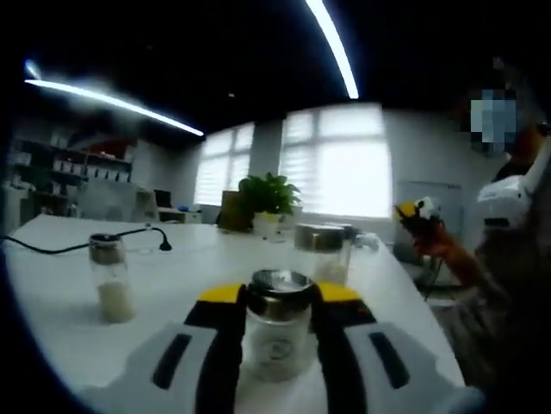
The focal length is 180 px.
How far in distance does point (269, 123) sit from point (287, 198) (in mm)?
2636

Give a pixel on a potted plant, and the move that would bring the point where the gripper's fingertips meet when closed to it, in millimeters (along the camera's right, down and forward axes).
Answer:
(269, 200), offset (-57, -76, 910)

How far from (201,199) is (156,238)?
375.4 centimetres

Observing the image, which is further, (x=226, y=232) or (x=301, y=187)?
(x=301, y=187)

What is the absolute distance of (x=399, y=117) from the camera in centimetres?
203.3

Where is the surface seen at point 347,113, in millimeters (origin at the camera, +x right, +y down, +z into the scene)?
(1085, -1459, 2459)

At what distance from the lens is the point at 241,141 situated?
352.4 centimetres

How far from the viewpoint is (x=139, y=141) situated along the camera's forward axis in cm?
366.1

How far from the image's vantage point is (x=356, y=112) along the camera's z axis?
2381 millimetres

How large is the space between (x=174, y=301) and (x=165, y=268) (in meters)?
0.137

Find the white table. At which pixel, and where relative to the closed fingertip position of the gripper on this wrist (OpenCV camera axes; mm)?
(181, 285), offset (-160, 81, 120)

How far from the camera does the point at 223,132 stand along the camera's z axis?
3.865 meters

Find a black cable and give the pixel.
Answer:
[82, 246]

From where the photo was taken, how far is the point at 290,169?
9.433 ft

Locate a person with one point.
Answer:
(508,250)

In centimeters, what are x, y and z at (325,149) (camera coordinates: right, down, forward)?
(71.0, -84.5, 259.6)

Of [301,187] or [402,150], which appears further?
[301,187]

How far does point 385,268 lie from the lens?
429 millimetres

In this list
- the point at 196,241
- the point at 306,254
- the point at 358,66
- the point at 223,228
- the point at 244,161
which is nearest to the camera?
the point at 306,254

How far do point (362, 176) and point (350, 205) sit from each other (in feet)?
1.447

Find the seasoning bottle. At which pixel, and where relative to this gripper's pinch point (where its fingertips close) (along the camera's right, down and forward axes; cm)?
[277, 341], offset (0.1, 3.9, -3.0)

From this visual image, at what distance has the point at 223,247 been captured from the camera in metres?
0.579
